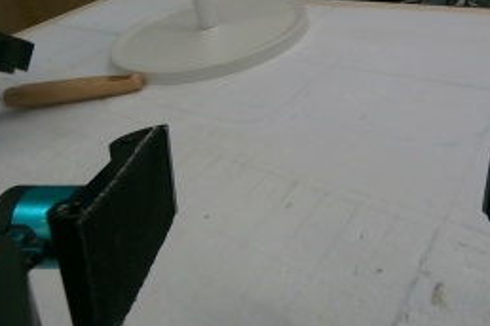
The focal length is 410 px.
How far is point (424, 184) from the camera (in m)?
0.207
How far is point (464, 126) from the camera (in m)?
0.240
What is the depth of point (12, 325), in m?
0.045
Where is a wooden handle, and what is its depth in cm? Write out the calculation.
Location: (59, 91)
Edge pixels: (2, 99), (143, 81)
Apparent size = √((143 − 2)² + (99 − 81)²) = 142 px
True size ≈ 12.6 cm
Depth = focal length × true size / apparent size = 410 × 12.6 / 142 = 36.4 cm
